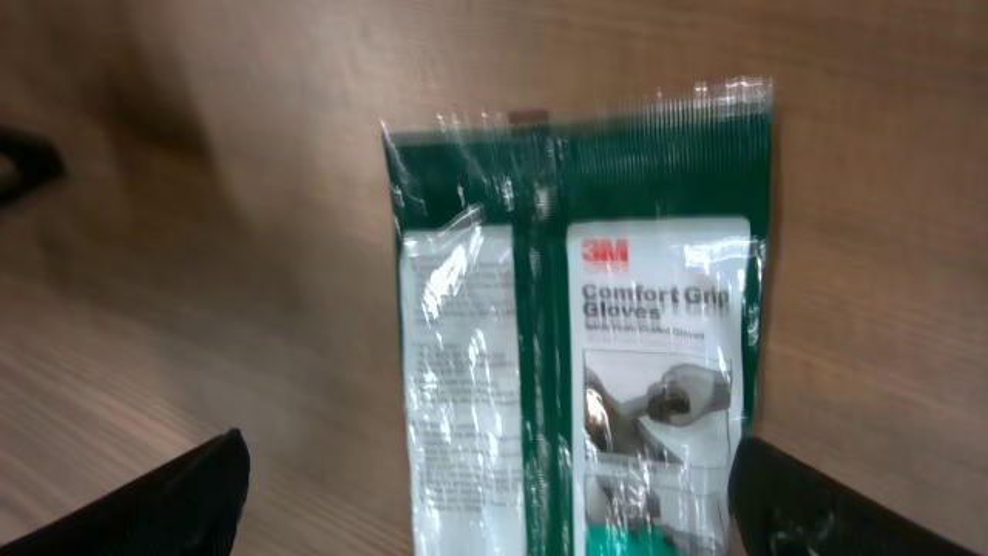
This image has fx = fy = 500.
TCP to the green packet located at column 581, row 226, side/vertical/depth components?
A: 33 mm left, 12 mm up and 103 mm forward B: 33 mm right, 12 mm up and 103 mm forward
B
